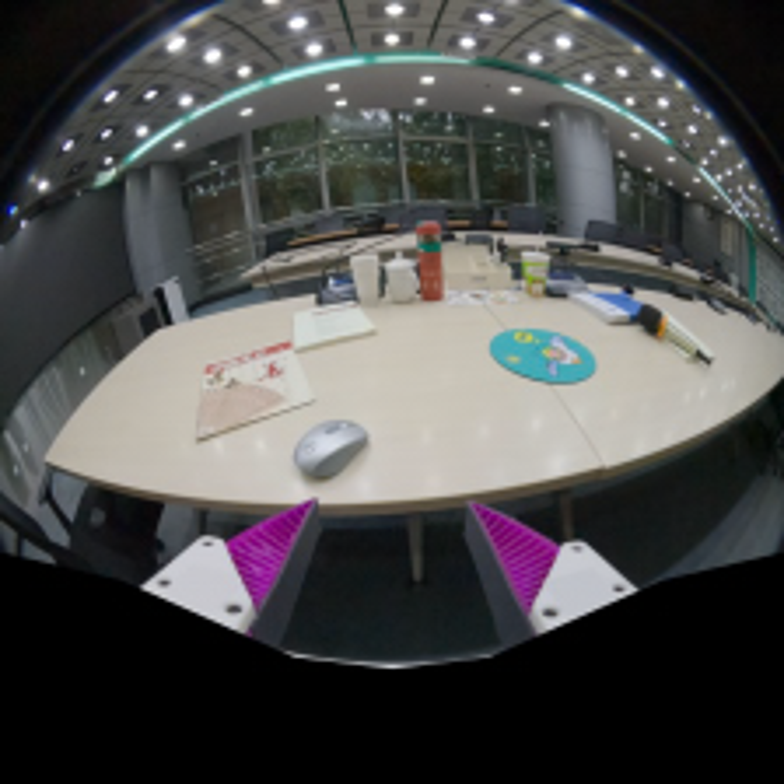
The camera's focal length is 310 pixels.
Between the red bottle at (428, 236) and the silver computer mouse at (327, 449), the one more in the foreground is the silver computer mouse.
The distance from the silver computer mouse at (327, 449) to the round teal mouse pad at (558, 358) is 444 millimeters.
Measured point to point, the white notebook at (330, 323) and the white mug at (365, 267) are 189 millimeters apart.
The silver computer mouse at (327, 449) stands 34 millimeters high.
